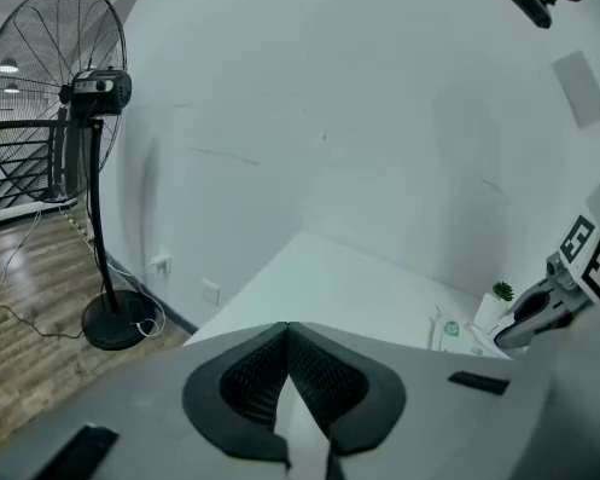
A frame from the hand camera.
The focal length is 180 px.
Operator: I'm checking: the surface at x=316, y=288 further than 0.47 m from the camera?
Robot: No
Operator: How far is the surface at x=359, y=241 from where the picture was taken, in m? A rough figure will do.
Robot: Approx. 0.48 m
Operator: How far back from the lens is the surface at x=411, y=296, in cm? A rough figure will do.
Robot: Approx. 33 cm
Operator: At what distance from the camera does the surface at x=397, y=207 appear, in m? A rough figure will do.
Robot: Approx. 0.43 m
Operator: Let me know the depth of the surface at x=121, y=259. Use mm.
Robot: Approx. 848 mm
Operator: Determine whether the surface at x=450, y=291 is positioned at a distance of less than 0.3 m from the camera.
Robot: No
